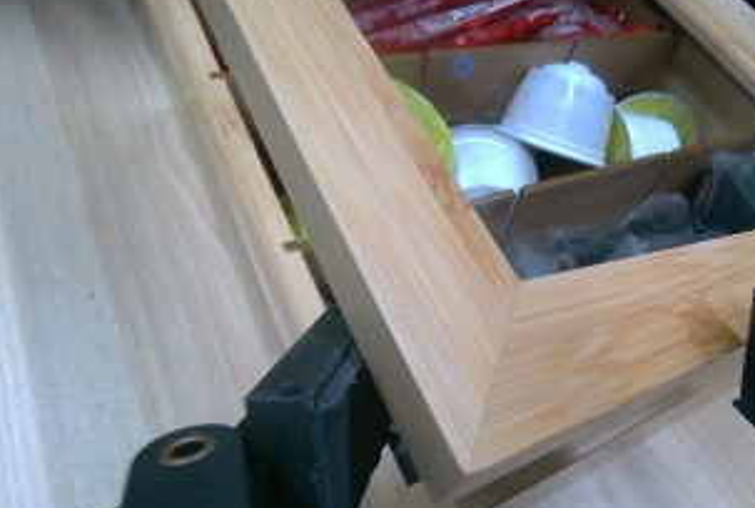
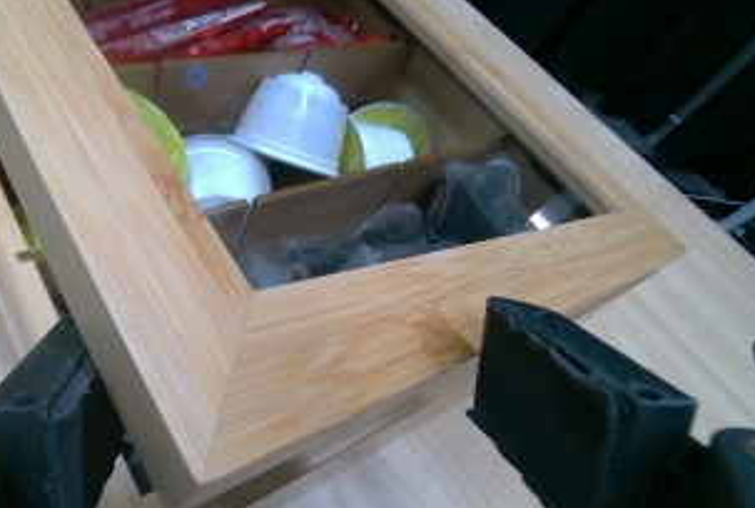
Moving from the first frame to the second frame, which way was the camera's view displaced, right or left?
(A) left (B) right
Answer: B
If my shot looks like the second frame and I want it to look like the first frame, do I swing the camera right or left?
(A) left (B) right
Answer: A
